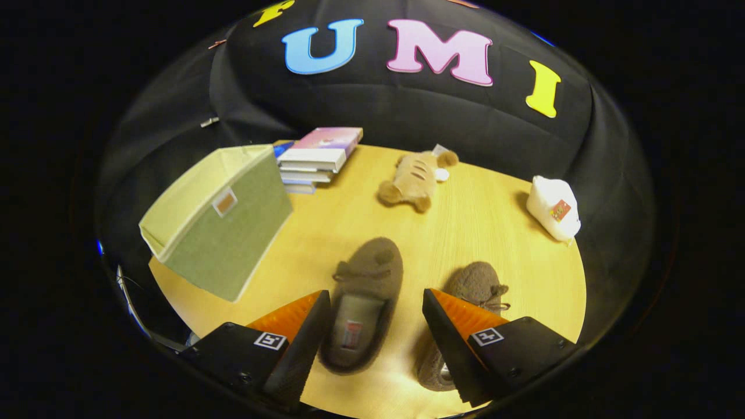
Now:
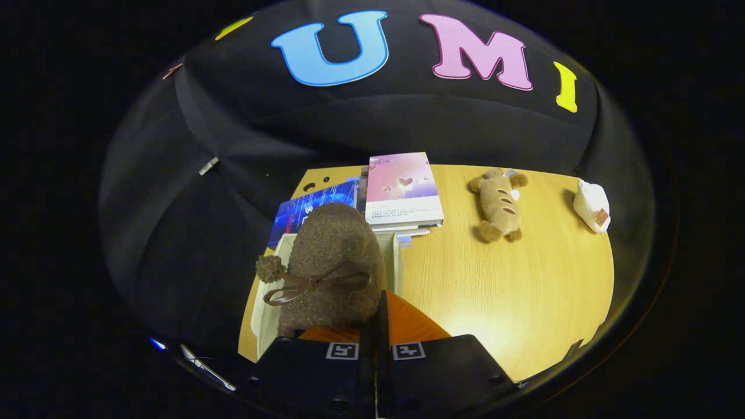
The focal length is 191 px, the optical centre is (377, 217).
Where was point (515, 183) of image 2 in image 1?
[442, 161]
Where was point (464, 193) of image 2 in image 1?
[389, 167]
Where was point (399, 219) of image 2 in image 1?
[301, 158]
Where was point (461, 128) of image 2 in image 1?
[409, 116]
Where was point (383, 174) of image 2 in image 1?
[316, 136]
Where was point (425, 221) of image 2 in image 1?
[320, 162]
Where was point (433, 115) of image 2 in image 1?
[384, 103]
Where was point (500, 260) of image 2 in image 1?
[395, 226]
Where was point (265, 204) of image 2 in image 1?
hidden
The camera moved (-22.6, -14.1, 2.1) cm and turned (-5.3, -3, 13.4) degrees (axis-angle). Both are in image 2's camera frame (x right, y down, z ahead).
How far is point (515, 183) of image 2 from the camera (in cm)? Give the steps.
Same point in image 1: (442, 161)
Lens distortion: too large to triangulate
Depth by eye ≈ 40.9 cm
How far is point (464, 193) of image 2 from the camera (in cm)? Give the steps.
Same point in image 1: (389, 167)
Lens distortion: too large to triangulate
Depth by eye ≈ 49.6 cm
